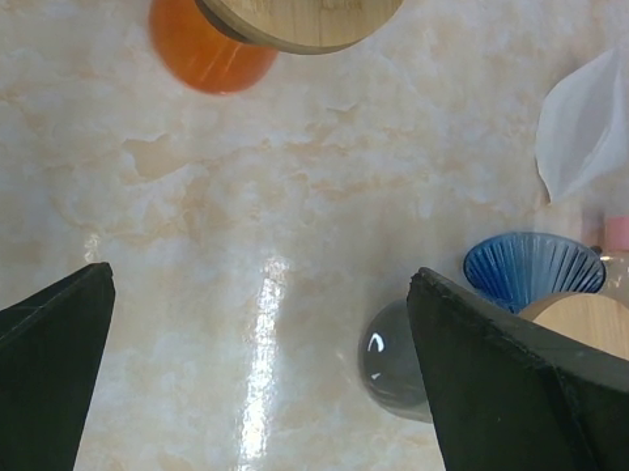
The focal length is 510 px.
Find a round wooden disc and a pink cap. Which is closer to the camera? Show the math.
Round wooden disc: at (289, 12), depth: about 21.6 cm
Pink cap: at (627, 233), depth: about 43.9 cm
Depths: 21.6 < 43.9
Closer to the camera: round wooden disc
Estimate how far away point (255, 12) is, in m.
0.211
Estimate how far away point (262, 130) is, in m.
0.362
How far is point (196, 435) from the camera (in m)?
0.335
